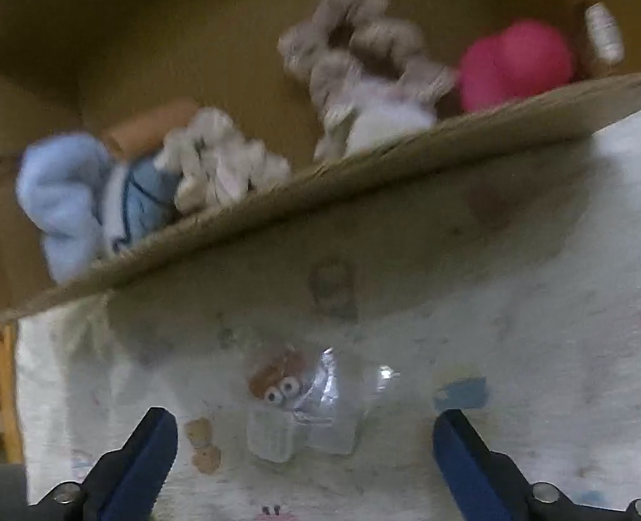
Is it more than 40 centimeters from the camera to the spot at (x=194, y=261)? True or false?
false

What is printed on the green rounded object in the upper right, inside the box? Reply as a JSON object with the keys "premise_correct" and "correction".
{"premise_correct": false, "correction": "The rounded object in the upper right is bright pink, not green, and no print can be made out on it."}

Depth reading at the blue plush at (x=82, y=197)?
From where the picture was taken, the blue plush at (x=82, y=197) is about 14.1 centimeters away.

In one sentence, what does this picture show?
A gripper's two jaws are over a pale printed cloth where a small item in clear plastic with googly eyes lies, next to an open box of soft, colourful objects.

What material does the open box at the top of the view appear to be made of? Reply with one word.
Cardboard

How far from the camera would you say the spot at (x=310, y=398) is?
The distance from the camera to the spot at (x=310, y=398) is 14.1 centimeters.

Report the depth value at the spot at (x=362, y=469).
From the lens, the spot at (x=362, y=469) is about 12.7 centimeters away.

